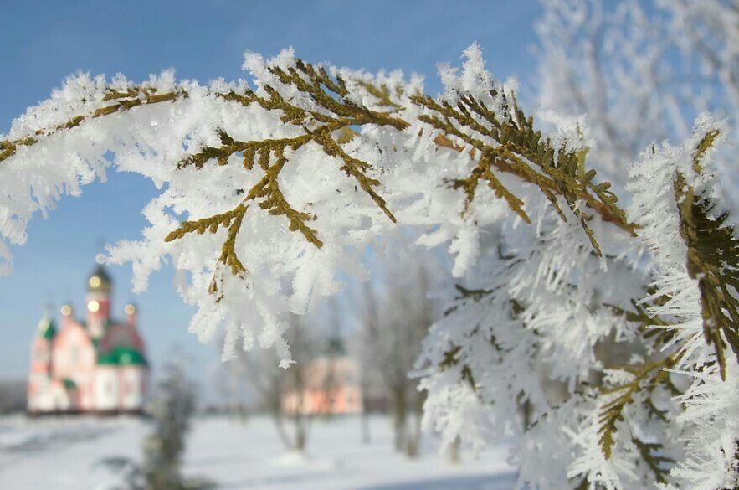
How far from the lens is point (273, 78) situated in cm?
96

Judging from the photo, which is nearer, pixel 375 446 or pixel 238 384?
pixel 375 446

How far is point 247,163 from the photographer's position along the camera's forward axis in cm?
89

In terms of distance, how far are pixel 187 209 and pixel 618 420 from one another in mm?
851

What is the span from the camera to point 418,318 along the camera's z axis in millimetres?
25482

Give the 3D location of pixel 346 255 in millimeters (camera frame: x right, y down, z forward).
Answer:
(-33, 14, 906)

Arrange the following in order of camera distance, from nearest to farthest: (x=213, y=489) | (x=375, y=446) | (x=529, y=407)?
1. (x=529, y=407)
2. (x=213, y=489)
3. (x=375, y=446)

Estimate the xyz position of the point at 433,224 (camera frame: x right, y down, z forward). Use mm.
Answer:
(104, -33, 1030)

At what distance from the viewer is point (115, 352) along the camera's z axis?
57.3 m

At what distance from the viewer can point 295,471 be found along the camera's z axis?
870 inches

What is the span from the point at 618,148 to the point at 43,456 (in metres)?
28.1

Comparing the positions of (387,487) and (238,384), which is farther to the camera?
(238,384)

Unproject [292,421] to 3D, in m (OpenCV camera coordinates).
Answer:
(-6.04, 13.77, 49.02)

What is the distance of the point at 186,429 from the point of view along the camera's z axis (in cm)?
1179

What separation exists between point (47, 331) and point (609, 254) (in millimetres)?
67694

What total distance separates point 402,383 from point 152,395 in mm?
14471

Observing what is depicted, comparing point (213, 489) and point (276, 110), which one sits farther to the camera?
point (213, 489)

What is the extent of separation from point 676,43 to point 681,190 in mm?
7877

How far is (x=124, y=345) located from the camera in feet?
190

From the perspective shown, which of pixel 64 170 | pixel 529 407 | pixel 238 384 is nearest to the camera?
pixel 64 170

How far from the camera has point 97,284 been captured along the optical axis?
56.1 m

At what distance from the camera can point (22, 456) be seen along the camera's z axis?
2777 cm

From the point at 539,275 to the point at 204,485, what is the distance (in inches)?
429
